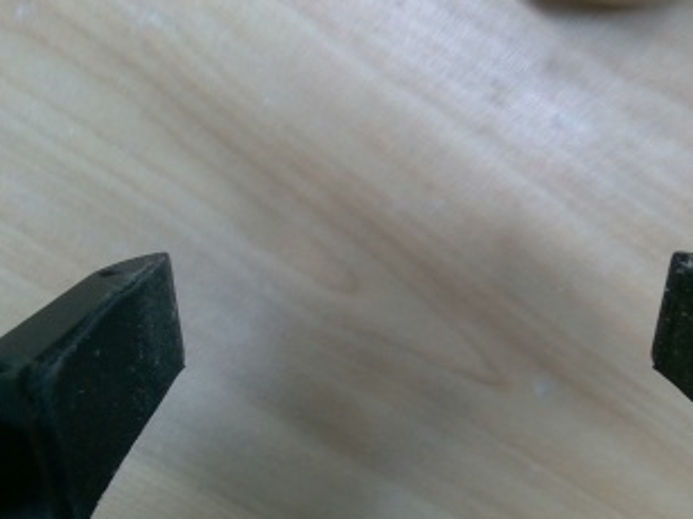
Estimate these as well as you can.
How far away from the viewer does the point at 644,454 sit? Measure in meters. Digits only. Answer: 0.137
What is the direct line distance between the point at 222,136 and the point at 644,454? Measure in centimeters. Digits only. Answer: 14.7
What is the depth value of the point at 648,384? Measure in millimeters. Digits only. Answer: 132
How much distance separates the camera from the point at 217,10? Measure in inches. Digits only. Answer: 4.4
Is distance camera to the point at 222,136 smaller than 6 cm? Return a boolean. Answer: false
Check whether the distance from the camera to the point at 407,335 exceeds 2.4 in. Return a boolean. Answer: true
